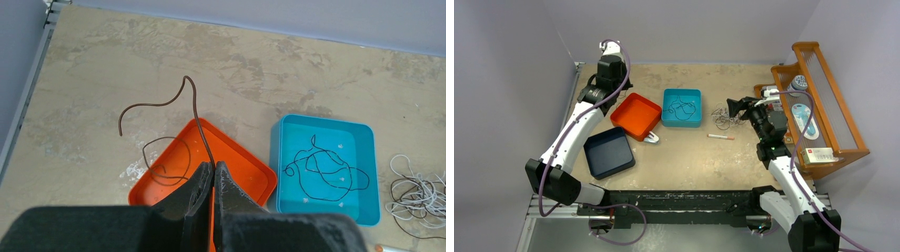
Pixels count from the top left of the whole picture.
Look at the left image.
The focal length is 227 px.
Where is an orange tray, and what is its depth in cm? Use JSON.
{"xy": [247, 168], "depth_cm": 43.3}
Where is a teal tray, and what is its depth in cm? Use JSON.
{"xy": [368, 173], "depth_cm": 42.4}
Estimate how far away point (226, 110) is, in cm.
46.3
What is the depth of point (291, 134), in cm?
46.2
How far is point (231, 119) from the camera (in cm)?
45.9
